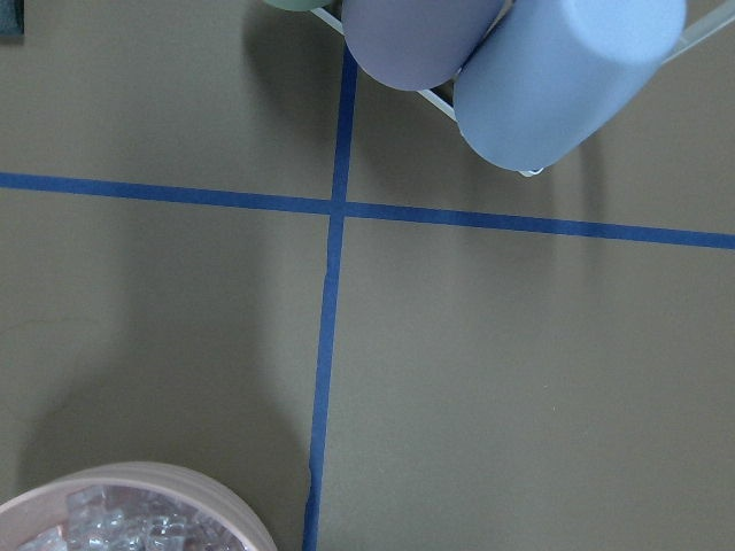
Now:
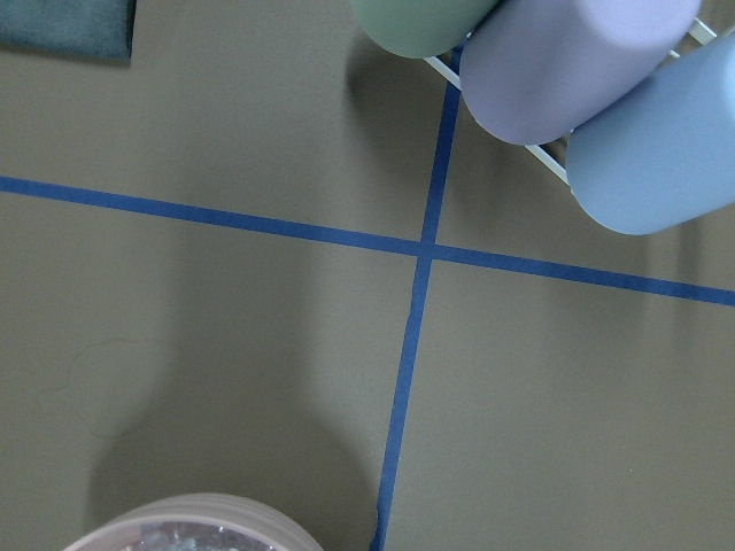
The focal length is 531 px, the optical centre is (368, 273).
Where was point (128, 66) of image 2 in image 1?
[21, 42]
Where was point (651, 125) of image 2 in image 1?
[513, 52]
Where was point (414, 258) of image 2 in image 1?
[326, 217]
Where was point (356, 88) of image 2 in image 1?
[255, 51]
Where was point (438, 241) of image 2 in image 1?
[348, 198]
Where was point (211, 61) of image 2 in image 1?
[106, 32]
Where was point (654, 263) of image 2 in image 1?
[560, 204]
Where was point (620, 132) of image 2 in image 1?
[491, 65]
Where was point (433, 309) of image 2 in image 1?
[349, 266]
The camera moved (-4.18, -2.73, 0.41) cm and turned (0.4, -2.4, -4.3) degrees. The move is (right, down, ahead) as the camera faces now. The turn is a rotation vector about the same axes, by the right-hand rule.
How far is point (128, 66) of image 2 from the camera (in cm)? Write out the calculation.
In image 1: (21, 42)
Lens distortion: small
Corrected for the turn = (21, 42) rotated by (-0.4, 2.4, 4.3) degrees = (70, 28)
Parallax in x = 70 - 128 = -58 px
Pixels from centre = 70 - 368 = -298 px
Depth = (focal length * move right - pixels from centre * move ahead) / parallax = (531 * (-4.18) - (-298) * 0.41) / (-58) = (-2219.58 - (-122.18)) / (-58) = -2097.4 / (-58) = 36.2 cm
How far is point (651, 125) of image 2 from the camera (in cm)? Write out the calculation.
In image 1: (513, 52)
Lens distortion: small
Corrected for the turn = (513, 52) rotated by (-0.4, 2.4, 4.3) degrees = (553, 66)
Parallax in x = 553 - 651 = -98 px
Pixels from centre = 553 - 368 = 185 px
Depth = (focal length * move right - pixels from centre * move ahead) / parallax = (531 * (-4.18) - 185 * 0.41) / (-98) = (-2219.58 - 75.85) / (-98) = -2295.43 / (-98) = 23.4 cm
